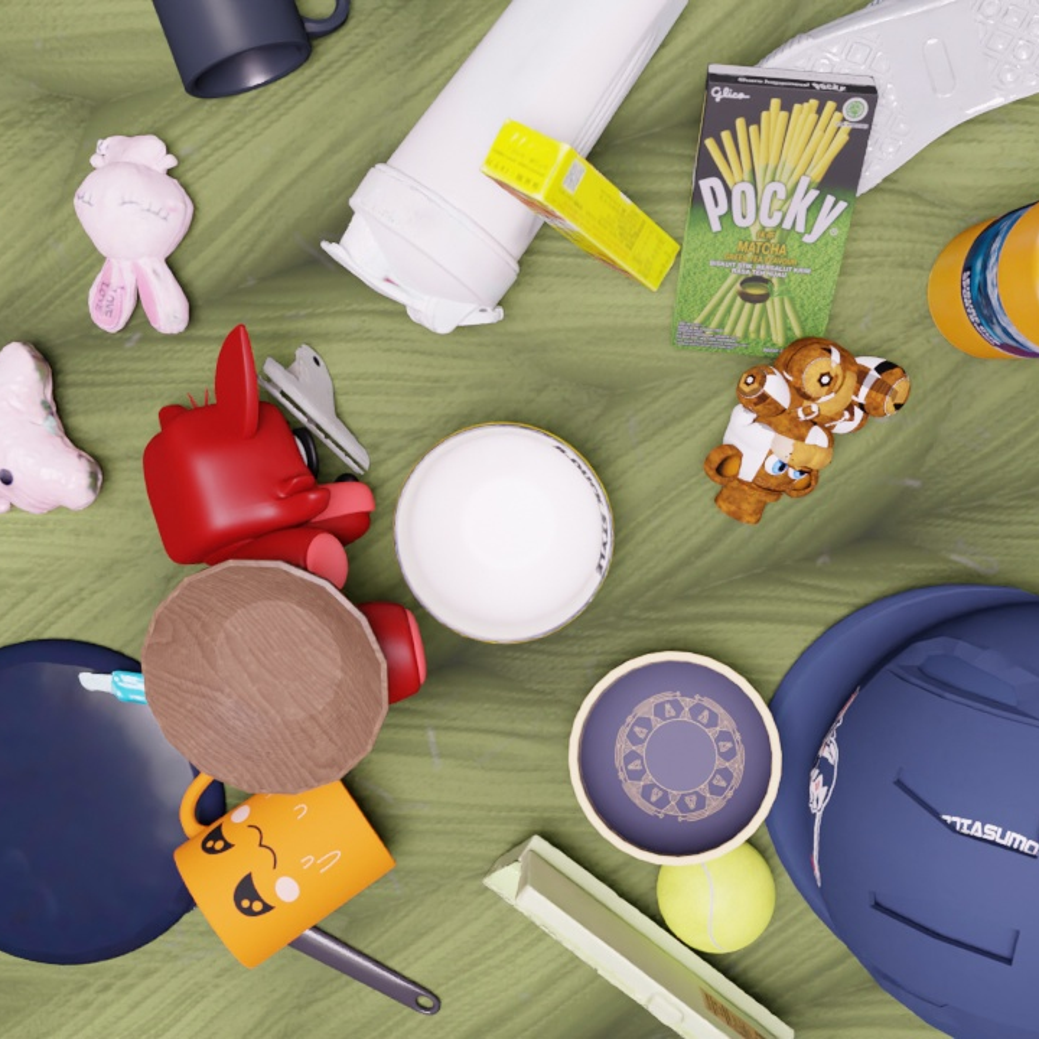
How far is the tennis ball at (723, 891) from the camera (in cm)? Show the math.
Opposite edges: (656, 898), (776, 898)
Actual size ≈ 6.7 cm
Apparent size = 776 - 656 = 120 px
Focal length ≈ 1320 px
Distance = focal length * actual size / apparent size = 1320 * 6.7 / 120 = 73.7 cm
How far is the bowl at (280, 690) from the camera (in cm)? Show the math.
Opposite edges: (142, 673), (387, 673)
Actual size ≈ 11.5 cm
Apparent size = 387 - 142 = 245 px
Distance = focal length * actual size / apparent size = 1320 * 11.5 / 245 = 62.0 cm
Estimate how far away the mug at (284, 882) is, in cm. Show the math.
Opposite edges: (191, 897), (346, 787)
Actual size ≈ 10.7 cm
Apparent size = sqrt((346 - 191)^2 + (897 - 787)^2) = 190 px
Distance = focal length * actual size / apparent size = 1320 * 10.7 / 190 = 74.3 cm
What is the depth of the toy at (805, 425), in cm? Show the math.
Opposite edges: (721, 511), (885, 359)
Actual size ≈ 11.9 cm
Apparent size = sqrt((885 - 721)^2 + (511 - 359)^2) = 224 px
Distance = focal length * actual size / apparent size = 1320 * 11.9 / 224 = 70.1 cm
